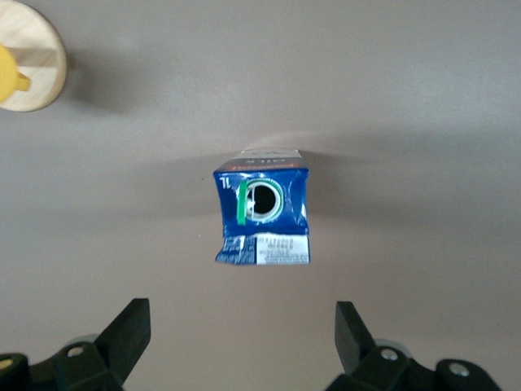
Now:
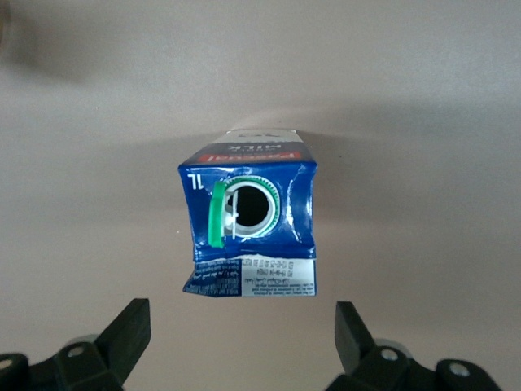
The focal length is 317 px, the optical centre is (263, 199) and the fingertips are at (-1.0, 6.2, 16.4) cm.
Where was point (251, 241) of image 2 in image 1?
[264, 224]
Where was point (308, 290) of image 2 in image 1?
[304, 259]
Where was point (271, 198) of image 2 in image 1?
[277, 194]
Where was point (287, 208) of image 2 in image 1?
[289, 200]
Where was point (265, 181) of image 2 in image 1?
[273, 182]
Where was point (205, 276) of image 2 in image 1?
[231, 249]
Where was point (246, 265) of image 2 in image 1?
[260, 242]
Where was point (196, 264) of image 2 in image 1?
[225, 240]
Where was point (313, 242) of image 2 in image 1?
[306, 224]
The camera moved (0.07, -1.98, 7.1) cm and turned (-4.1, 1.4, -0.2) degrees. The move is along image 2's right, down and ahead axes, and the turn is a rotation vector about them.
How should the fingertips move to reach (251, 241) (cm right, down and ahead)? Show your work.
In image 1: (264, 224)
Lens distortion: small
Corrected for the turn = (264, 224) rotated by (4.1, -1.4, 0.2) degrees = (256, 201)
Disparity in y = 201 - 241 = -40 px
Pixels from centre = 201 - 199 = 2 px
Depth = (focal length * move down - pixels from centre * move ahead) / disparity = (317 * (-1.98) - 2 * 7.1) / (-40) = (-627.66 - 14.2) / (-40) = -641.86 / (-40) = 16.0 cm
Right of the camera = (x - centre x) * depth / focal length = (251 - 263) * 16.0 / 317 = -0.6 cm
Down from the camera = (y - centre y) * depth / focal length = (241 - 199) * 16.0 / 317 = 2.1 cm
From the fingertips = (right, down, depth) - fingertips = (-0.6, 2.1, 16.0) - (-1.0, 6.2, 16.4) = (0.4, -4.1, -0.4) cm
Would closing now pinch that exact spot? no
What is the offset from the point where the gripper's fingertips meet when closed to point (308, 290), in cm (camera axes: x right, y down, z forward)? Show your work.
In image 1: (304, 259)
Lens distortion: small
Corrected for the turn = (304, 259) rotated by (4.1, -1.4, 0.2) degrees = (296, 236)
Disparity in y = 236 - 290 = -54 px
Pixels from centre = 236 - 199 = 37 px
Depth = (focal length * move down - pixels from centre * move ahead) / disparity = (317 * (-1.98) - 37 * 7.1) / (-54) = (-627.66 - 262.7) / (-54) = -890.36 / (-54) = 16.5 cm
Right of the camera = (x - centre x) * depth / focal length = (308 - 263) * 16.5 / 317 = 2.3 cm
Down from the camera = (y - centre y) * depth / focal length = (290 - 199) * 16.5 / 317 = 4.7 cm
From the fingertips = (right, down, depth) - fingertips = (2.3, 4.7, 16.5) - (-1.0, 6.2, 16.4) = (3.3, -1.5, 0.1) cm
Would closing now pinch that exact spot? maybe
